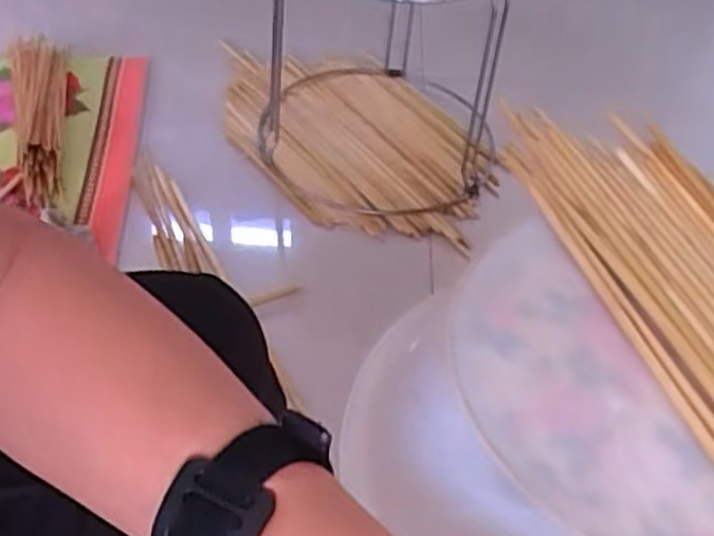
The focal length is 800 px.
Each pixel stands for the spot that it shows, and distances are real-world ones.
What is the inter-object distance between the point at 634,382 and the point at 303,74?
96.5 cm

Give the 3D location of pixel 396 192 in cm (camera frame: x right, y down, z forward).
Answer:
(6.0, -10.6, 116.0)

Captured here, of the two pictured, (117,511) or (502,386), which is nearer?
(117,511)

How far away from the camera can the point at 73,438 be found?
28.4 centimetres

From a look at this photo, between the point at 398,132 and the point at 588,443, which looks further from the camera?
the point at 398,132

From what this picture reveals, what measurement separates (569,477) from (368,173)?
0.764 meters

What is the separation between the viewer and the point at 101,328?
29.8 cm

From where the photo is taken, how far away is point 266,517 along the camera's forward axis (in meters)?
0.256

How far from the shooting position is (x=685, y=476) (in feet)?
1.638

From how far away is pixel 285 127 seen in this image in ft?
4.098

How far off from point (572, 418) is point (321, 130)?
0.816 meters

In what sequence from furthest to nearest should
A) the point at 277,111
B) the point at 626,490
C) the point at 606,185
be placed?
the point at 277,111 > the point at 606,185 > the point at 626,490

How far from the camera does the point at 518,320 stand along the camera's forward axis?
57.6 centimetres

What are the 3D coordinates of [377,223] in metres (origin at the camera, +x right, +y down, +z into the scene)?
(0.032, -0.060, 1.117)

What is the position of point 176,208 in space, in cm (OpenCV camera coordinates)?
(-25.3, -8.2, 115.5)

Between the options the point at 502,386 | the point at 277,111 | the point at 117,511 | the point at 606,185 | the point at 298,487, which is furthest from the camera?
the point at 277,111

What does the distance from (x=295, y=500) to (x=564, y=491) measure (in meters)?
0.276

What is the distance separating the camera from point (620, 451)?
1.670ft

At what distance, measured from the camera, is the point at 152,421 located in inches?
10.80

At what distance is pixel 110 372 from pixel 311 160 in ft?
3.058

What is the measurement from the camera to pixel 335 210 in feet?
3.653

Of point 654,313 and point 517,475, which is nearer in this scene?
point 517,475

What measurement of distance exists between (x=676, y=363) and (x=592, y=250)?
114mm
